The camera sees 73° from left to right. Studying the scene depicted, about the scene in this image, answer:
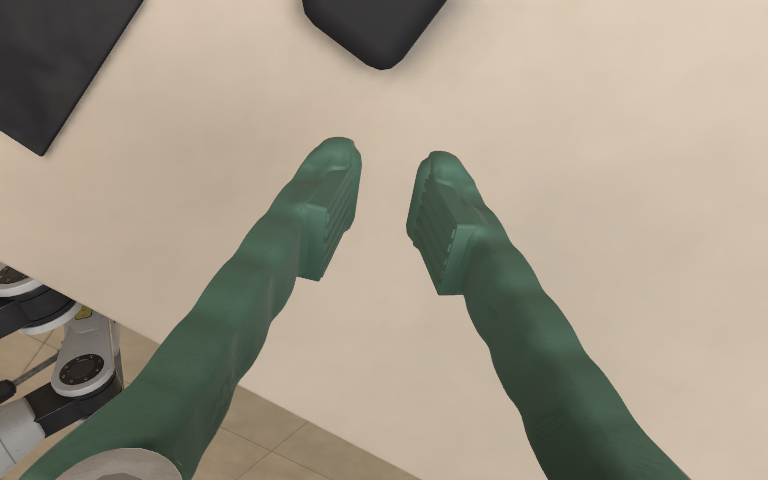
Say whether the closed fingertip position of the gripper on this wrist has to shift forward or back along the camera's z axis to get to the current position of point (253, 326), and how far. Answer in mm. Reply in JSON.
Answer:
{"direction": "back", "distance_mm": 68}

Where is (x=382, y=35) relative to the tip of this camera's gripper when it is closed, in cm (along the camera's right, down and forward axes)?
(-0.1, -9.1, 9.7)

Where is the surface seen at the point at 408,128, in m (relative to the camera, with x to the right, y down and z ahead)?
(0.016, -0.072, 0.333)

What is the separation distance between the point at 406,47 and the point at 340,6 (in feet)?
0.135

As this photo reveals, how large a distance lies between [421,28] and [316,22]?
0.056 meters

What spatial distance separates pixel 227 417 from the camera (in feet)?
5.580

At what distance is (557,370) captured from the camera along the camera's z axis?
10.2cm

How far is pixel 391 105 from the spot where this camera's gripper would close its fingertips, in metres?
0.163

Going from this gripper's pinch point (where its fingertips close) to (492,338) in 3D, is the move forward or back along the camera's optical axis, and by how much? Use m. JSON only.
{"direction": "back", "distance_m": 0.048}

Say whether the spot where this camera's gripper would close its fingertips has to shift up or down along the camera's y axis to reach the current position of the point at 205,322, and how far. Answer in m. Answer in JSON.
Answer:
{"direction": "down", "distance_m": 0.033}

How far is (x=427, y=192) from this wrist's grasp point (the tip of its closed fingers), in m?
0.021

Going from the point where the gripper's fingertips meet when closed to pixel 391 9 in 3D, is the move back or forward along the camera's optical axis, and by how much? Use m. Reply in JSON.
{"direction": "forward", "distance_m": 0.090}

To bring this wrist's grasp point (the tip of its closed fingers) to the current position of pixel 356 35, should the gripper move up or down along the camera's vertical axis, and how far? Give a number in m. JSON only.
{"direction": "up", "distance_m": 0.091}

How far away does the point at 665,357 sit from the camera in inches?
17.75

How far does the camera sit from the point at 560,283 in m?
0.404

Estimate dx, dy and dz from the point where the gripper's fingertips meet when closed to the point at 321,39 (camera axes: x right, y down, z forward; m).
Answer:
(-0.037, -0.100, 0.126)

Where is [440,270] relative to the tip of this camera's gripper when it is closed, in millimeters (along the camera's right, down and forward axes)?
(16, 26, -28)

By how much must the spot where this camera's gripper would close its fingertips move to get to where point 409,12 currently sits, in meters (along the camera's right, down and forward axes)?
(0.013, -0.100, 0.091)

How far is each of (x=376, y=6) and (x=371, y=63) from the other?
0.031 meters

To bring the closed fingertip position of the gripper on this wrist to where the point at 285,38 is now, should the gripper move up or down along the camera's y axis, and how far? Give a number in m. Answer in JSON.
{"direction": "up", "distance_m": 0.101}
